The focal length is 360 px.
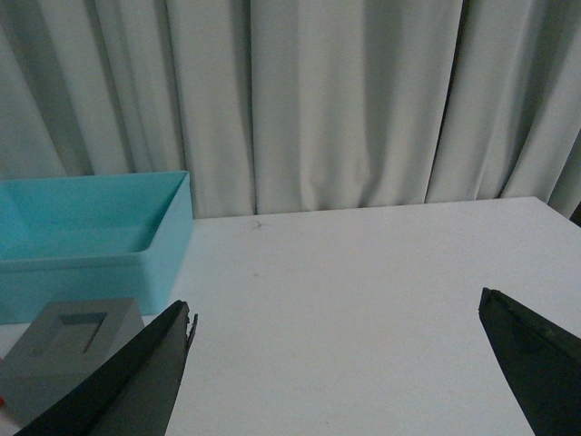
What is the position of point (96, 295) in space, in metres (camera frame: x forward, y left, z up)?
(0.432, 0.234, -0.088)

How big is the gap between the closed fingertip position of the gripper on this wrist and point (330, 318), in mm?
365

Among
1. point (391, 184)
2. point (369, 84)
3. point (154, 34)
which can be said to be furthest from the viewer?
point (391, 184)

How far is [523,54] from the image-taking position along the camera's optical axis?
0.580 metres

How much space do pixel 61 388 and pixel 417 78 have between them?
0.585 m

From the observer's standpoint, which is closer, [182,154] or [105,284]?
[105,284]

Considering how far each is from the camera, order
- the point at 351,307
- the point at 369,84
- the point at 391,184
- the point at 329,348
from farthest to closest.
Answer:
the point at 391,184 → the point at 369,84 → the point at 351,307 → the point at 329,348

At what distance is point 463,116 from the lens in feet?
1.949

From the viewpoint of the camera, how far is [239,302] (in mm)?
475

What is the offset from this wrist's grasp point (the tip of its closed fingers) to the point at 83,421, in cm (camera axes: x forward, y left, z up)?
(-4.0, 4.3, -1.1)

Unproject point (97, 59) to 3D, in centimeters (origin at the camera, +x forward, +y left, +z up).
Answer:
(51.5, 27.8, 23.4)

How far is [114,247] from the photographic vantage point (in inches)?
23.00

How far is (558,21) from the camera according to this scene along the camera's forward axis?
1.835ft

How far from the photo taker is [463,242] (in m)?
0.577

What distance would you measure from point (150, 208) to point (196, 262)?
14.7 centimetres

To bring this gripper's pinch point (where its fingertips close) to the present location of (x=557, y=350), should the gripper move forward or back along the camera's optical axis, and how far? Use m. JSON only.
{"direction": "back", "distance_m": 0.027}

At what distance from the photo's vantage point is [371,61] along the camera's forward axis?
550 millimetres

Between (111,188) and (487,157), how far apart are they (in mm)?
653

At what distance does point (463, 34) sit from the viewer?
1.770ft

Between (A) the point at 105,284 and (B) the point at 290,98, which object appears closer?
(A) the point at 105,284

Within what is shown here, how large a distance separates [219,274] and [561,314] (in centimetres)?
44.9

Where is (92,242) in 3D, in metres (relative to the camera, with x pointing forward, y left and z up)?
(0.599, 0.332, -0.033)

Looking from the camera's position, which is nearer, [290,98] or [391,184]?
[290,98]

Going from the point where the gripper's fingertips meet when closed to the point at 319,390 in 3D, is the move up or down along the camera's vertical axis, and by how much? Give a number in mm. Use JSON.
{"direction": "down", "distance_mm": 148}

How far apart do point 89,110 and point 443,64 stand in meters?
0.537

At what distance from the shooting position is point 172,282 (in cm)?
49.7

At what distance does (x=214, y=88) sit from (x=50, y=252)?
0.372 meters
